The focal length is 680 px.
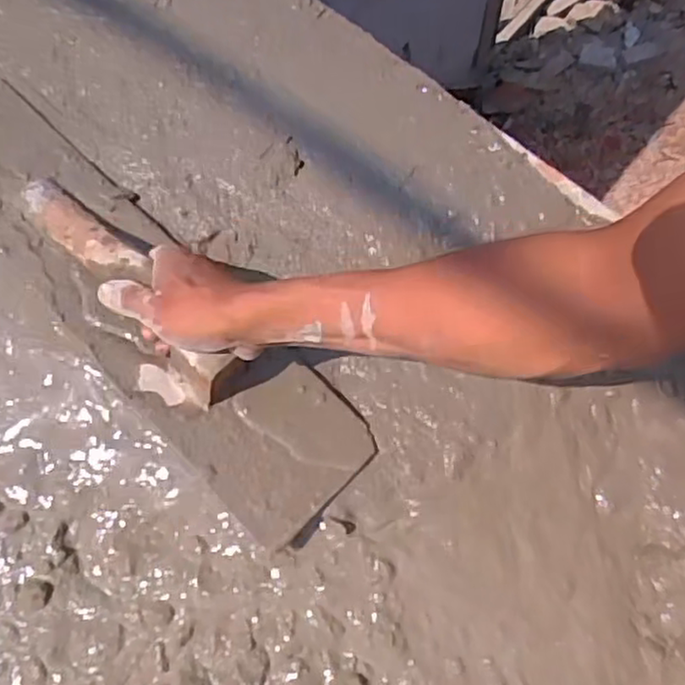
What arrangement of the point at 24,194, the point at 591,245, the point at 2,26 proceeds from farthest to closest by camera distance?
the point at 2,26, the point at 24,194, the point at 591,245

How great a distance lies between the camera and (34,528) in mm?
532

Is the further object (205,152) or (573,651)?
(205,152)

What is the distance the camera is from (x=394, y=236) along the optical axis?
56.9 cm

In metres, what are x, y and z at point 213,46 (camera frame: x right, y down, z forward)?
(-0.120, -0.277, 0.617)

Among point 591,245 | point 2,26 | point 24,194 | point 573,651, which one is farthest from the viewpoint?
point 2,26

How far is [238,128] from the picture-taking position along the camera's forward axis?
0.598m

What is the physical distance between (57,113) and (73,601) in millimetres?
411

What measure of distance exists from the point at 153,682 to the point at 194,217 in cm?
35.9

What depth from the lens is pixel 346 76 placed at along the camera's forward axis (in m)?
0.601

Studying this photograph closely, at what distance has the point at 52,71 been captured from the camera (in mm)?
624

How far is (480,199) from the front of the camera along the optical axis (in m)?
0.569

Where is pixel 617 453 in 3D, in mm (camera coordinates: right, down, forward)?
(219, 87, 536)

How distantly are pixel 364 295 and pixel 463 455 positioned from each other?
7.26 inches

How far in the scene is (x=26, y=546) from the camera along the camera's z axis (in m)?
0.527

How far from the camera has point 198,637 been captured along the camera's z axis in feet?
1.684

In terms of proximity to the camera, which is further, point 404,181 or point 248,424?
point 404,181

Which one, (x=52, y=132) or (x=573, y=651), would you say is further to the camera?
(x=52, y=132)

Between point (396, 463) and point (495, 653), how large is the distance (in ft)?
0.497

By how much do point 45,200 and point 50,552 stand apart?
0.276 metres

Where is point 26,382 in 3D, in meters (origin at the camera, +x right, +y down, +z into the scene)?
(-0.251, 0.030, 0.551)

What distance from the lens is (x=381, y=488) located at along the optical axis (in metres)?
0.522

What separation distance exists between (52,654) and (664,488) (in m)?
0.471
